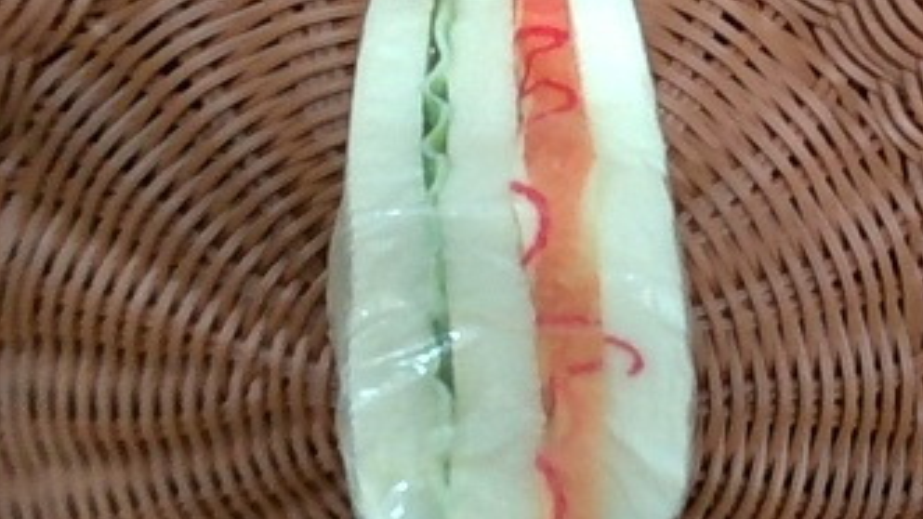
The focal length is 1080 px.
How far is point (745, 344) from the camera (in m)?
0.241
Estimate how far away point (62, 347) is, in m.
0.238
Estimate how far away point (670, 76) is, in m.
0.228
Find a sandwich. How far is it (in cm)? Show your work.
Pixel: (514, 378)
Endpoints: (338, 416), (694, 400)
Apparent size = √((694 - 338)² + (416 - 400)²) = 356 px
Actual size ≈ 4.8 cm
Distance from the camera = focal length × actual size / apparent size = 1080 × 4.8 / 356 = 14.6 cm
